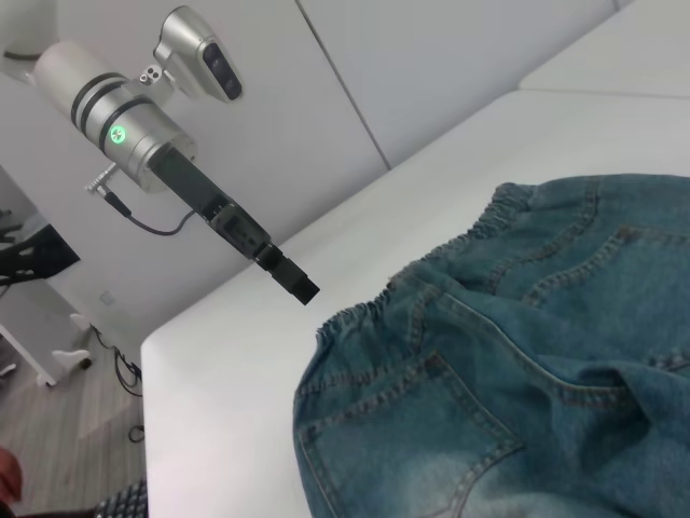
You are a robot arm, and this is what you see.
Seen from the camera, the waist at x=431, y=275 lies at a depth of 52.0 cm.
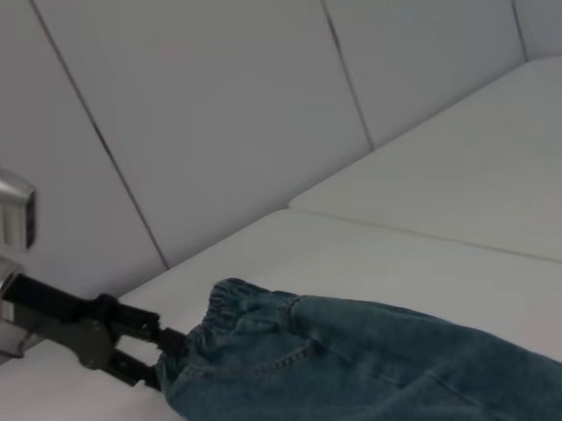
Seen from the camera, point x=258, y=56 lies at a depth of 82.6 cm.
